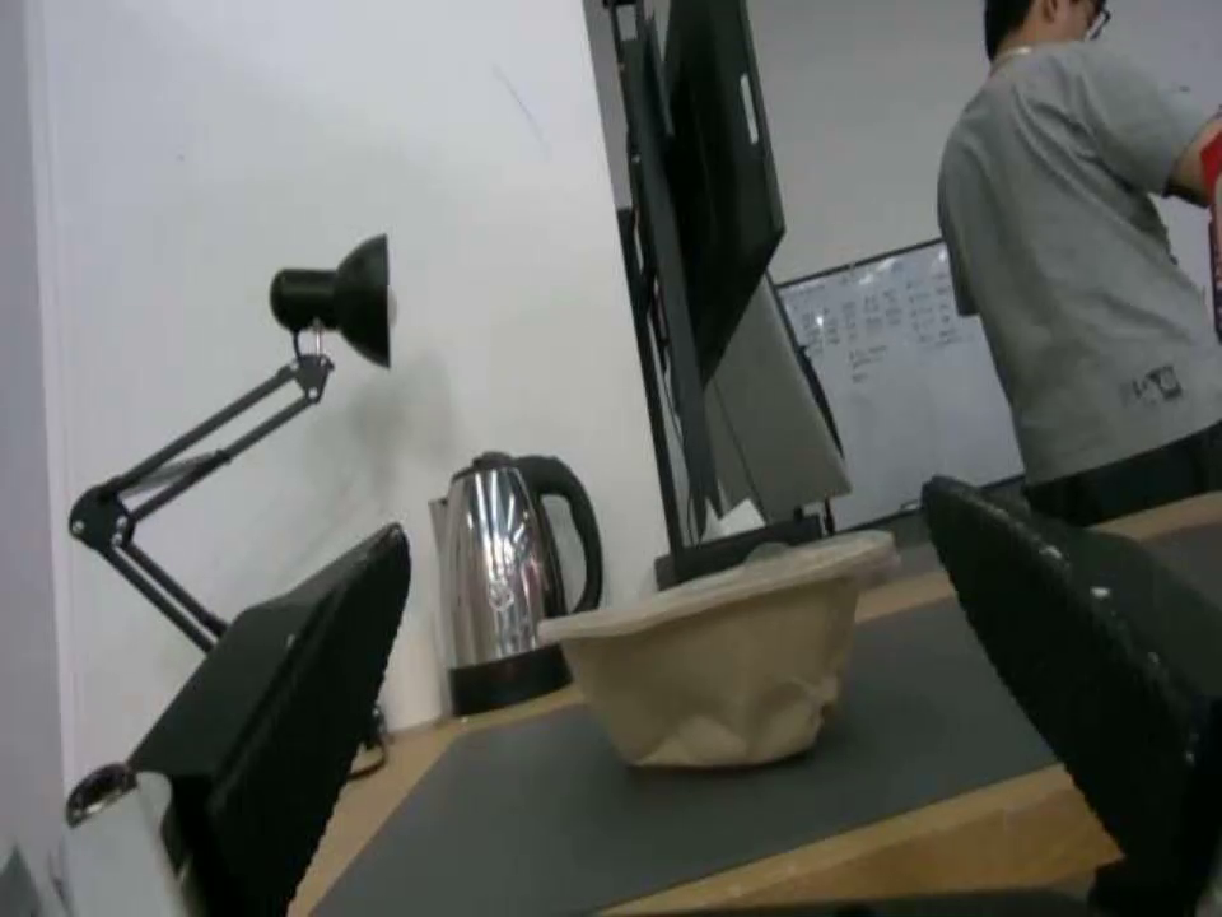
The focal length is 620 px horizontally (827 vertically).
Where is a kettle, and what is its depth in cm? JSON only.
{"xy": [503, 583], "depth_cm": 73.0}
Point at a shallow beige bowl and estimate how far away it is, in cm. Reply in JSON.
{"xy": [719, 673], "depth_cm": 27.4}
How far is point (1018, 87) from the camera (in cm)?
119.5
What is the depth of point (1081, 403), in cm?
117.1
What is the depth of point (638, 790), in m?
0.31
